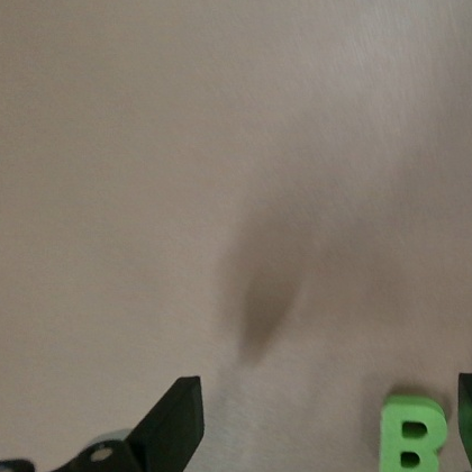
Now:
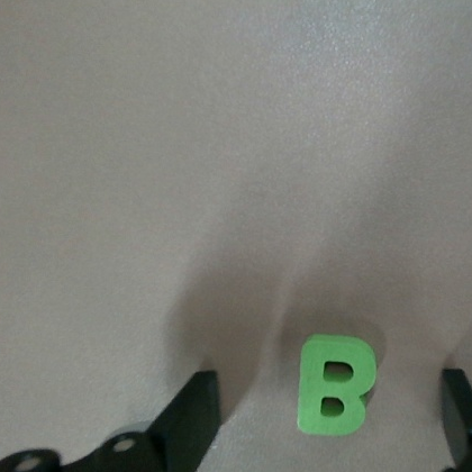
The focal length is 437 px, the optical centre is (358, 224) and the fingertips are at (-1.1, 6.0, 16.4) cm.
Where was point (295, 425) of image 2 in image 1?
out of view
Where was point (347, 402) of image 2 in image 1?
[422, 455]
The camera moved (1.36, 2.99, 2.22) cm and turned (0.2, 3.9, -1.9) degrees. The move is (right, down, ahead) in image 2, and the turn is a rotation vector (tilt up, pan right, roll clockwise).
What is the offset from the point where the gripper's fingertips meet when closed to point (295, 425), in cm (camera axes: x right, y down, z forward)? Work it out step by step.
Match in image 1: out of view, so can't triangulate
Depth by eye: about 14.8 cm
Right of the camera = (x - centre x) * depth / focal length = (295 - 358) * 14.8 / 437 = -2.1 cm
Down from the camera = (y - centre y) * depth / focal length = (425 - 224) * 14.8 / 437 = 6.8 cm
Offset = (right, down, depth) - fingertips = (-2.1, 6.8, 14.8) - (-1.1, 6.0, 16.4) = (-1.0, 0.8, -1.6) cm
Would closing now pinch that exact spot? yes
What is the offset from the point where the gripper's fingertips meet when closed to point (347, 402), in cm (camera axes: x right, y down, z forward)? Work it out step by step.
Match in image 1: (422, 455)
Lens distortion: small
With the camera's turn undone = (422, 455) rotated by (-0.2, -3.9, 1.9) degrees = (384, 457)
Disparity in y = 457 - 402 = 55 px
Pixels from centre = 457 - 224 = 233 px
Depth = (focal length * move down - pixels from centre * move ahead) / disparity = (437 * 2.99 - 233 * 2.22) / 55 = (1306.63 - 517.26) / 55 = 789.37 / 55 = 14.4 cm
Right of the camera = (x - centre x) * depth / focal length = (347 - 358) * 14.4 / 437 = -0.4 cm
Down from the camera = (y - centre y) * depth / focal length = (402 - 224) * 14.4 / 437 = 5.9 cm
Offset = (right, down, depth) - fingertips = (-0.4, 5.9, 14.4) - (-1.1, 6.0, 16.4) = (0.7, -0.1, -2.0) cm
Would closing now pinch that exact spot? yes
